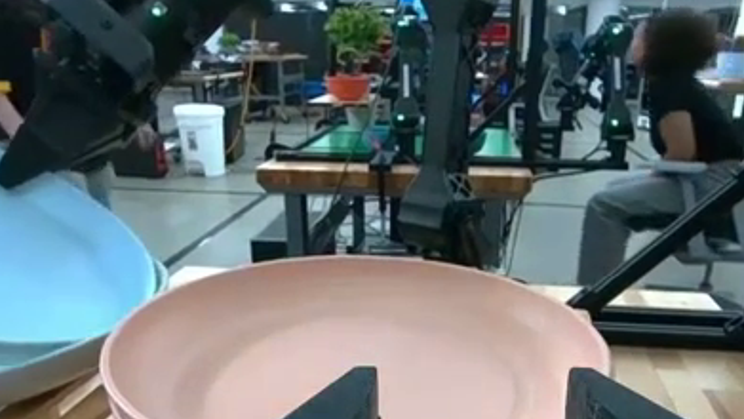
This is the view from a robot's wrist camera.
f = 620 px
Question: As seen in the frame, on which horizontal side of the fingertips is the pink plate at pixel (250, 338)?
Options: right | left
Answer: left

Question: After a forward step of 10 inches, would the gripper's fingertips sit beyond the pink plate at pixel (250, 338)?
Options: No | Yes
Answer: Yes

